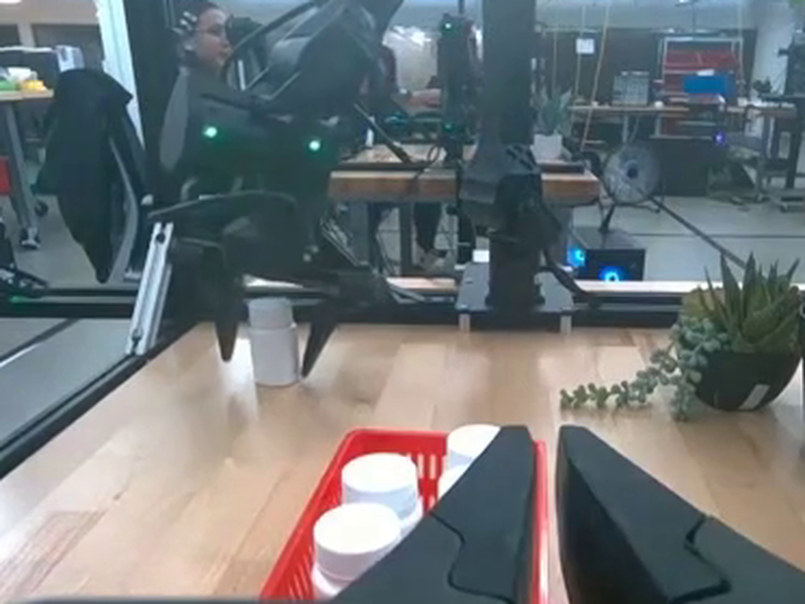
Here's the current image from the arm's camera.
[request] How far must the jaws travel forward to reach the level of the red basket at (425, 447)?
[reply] 26.1 cm
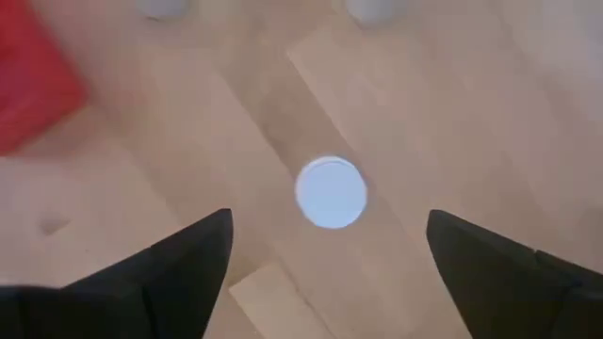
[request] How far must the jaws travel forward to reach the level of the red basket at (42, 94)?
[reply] 10.0 cm
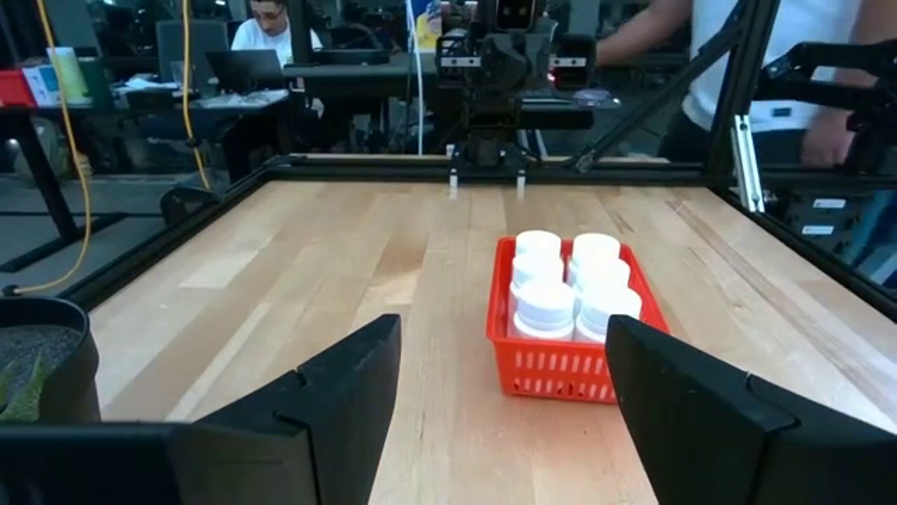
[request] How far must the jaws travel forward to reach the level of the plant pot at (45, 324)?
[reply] 11.7 cm
